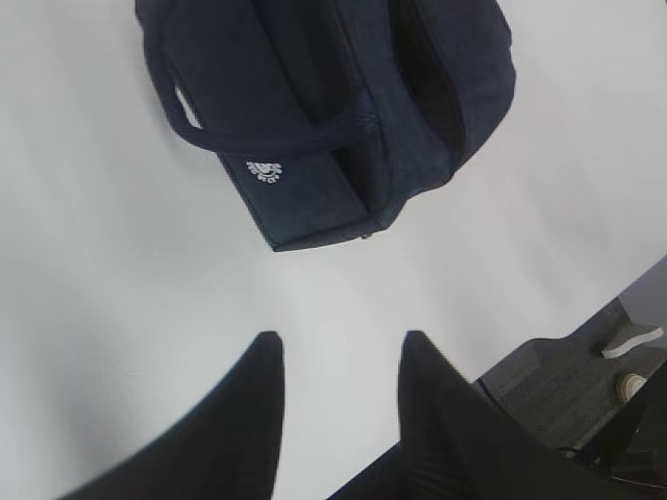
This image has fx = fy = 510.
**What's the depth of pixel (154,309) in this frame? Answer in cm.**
About 33cm.

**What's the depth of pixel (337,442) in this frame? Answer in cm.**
About 38cm.

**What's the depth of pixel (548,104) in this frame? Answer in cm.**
About 52cm.

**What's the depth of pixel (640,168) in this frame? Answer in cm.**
About 57cm.

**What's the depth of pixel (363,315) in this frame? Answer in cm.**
About 40cm.

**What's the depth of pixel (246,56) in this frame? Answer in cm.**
About 26cm.

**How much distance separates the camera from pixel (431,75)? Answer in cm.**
About 27cm.

